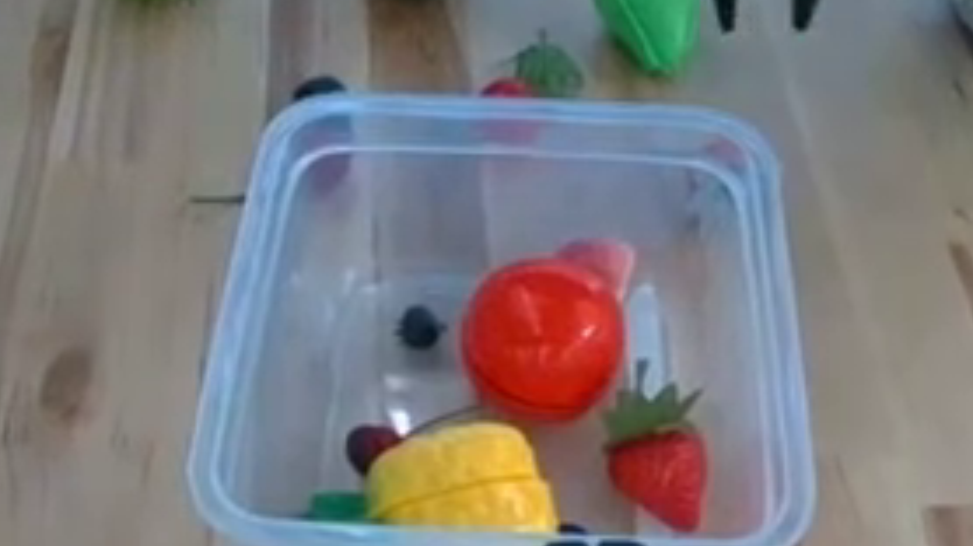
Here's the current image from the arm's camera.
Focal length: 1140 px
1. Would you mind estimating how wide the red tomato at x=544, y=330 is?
5.3 centimetres
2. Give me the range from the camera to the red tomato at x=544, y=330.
36.7 centimetres
